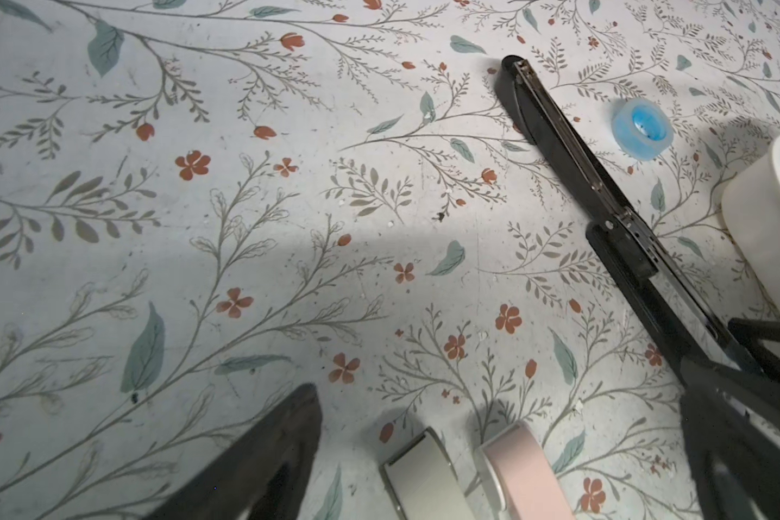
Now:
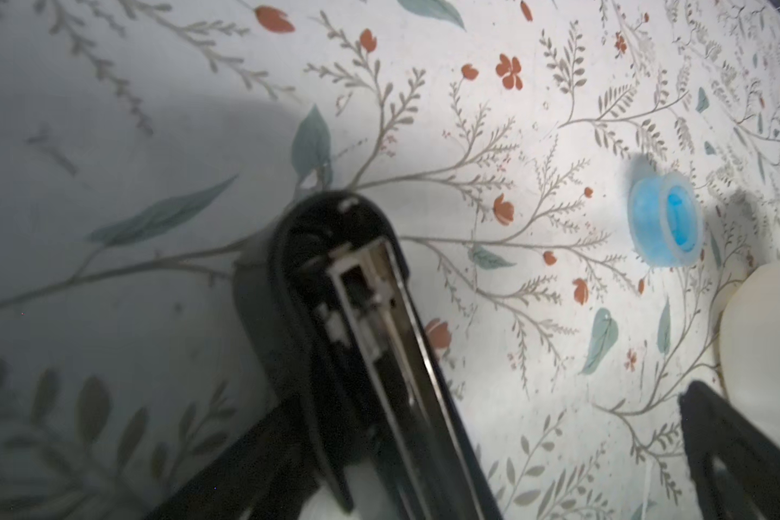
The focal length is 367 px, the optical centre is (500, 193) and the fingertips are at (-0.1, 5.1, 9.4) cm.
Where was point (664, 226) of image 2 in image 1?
[637, 130]
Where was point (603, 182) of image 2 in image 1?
[588, 114]
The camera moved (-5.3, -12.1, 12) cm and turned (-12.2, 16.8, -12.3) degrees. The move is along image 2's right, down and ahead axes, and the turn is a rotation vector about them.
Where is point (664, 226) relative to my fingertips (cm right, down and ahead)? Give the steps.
Same point in image 1: (637, 130)
Lens distortion: small
Without the rotation = (637, 130) rotated by (12.2, -16.8, 12.3) degrees = (546, 72)
Parallax in y = 72 - 226 = -154 px
Pixels from centre = 72 - 193 = -121 px
Depth = (focal length * move down - pixels from centre * move ahead) / parallax = (367 * (-12.1) - (-121) * 12) / (-154) = (-4440.7 - (-1452)) / (-154) = -2988.7 / (-154) = 19.4 cm
Right of the camera = (x - centre x) * depth / focal length = (664 - 500) * 19.4 / 367 = 8.7 cm
Down from the camera = (y - centre y) * depth / focal length = (226 - 193) * 19.4 / 367 = 1.7 cm
From the fingertips = (right, down, depth) - fingertips = (8.7, 1.7, 19.4) - (-0.1, 5.1, 9.4) = (8.8, -3.4, 10.0) cm
Between the fingers? no
